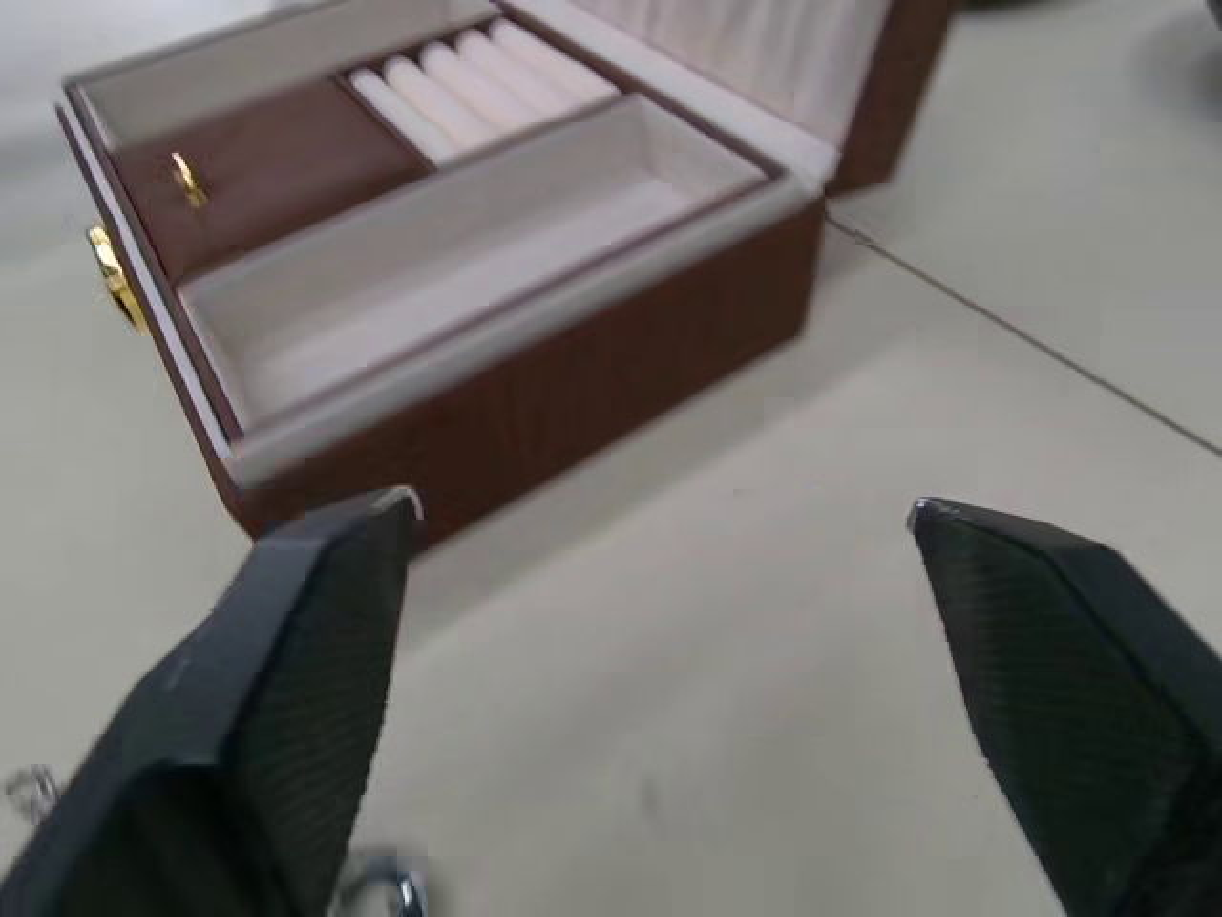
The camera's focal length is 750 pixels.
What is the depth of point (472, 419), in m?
0.172
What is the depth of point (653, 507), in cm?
20.5
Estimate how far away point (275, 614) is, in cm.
6.3
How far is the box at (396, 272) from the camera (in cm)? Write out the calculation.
Real span ≈ 20.4 cm
Edges: (104, 272), (814, 272)
Span in the image = 814 − 104 = 710 px
Distance = focal length × real span / span in the image = 750 × 20.4 / 710 = 21.5 cm
